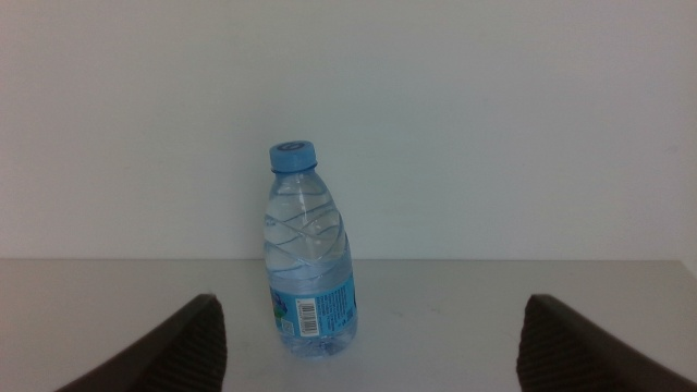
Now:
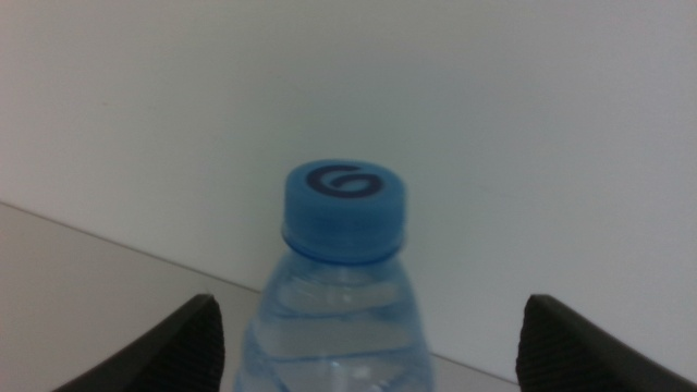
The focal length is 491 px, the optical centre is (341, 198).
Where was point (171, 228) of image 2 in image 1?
[185, 238]
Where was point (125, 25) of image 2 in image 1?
[142, 121]
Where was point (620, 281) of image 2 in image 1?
[433, 190]
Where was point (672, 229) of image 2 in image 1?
[445, 157]
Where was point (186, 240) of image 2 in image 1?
[197, 243]
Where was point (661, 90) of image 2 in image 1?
[417, 97]
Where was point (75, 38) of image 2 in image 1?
[108, 135]
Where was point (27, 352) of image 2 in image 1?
[126, 319]
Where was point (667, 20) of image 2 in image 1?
[409, 68]
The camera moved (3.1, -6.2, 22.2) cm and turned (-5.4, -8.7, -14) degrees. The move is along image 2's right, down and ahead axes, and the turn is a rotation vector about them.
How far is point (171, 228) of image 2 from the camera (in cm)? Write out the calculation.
Same point in image 1: (185, 238)
Lens distortion: small
With the camera's turn undone = (185, 238) rotated by (5.4, 8.7, 14) degrees = (264, 163)
Parallax in x = 264 − 171 = 93 px
Pixels from centre = 264 − 341 = -77 px
Depth = (focal length × move right − pixels from centre × move ahead) / parallax = (491 × 3.1 − (-77) × 22.2) / 93 = (1522.1 − (-1709.4)) / 93 = 3231.5 / 93 = 34.7 cm
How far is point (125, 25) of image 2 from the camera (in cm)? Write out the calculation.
Same point in image 1: (142, 121)
Lens distortion: small
With the camera's turn undone = (142, 121) rotated by (5.4, 8.7, 14) degrees = (249, 41)
Parallax in x = 249 − 125 = 124 px
Pixels from centre = 249 − 341 = -92 px
Depth = (focal length × move right − pixels from centre × move ahead) / parallax = (491 × 3.1 − (-92) × 22.2) / 124 = (1522.1 − (-2042.4)) / 124 = 3564.5 / 124 = 28.7 cm
